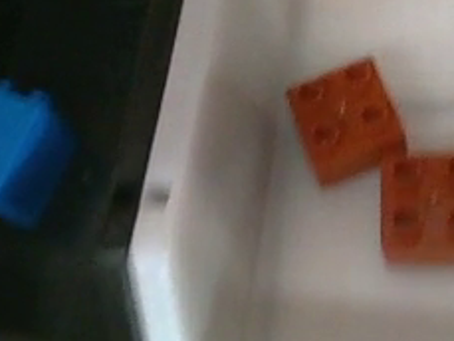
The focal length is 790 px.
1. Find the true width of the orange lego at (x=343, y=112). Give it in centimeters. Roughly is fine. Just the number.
3
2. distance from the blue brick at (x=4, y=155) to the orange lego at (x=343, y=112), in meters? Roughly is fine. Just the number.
0.12
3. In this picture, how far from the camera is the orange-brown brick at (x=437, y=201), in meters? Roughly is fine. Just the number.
0.23
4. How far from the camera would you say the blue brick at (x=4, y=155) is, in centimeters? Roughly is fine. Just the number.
28
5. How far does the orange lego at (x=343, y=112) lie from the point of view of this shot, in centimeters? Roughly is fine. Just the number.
25
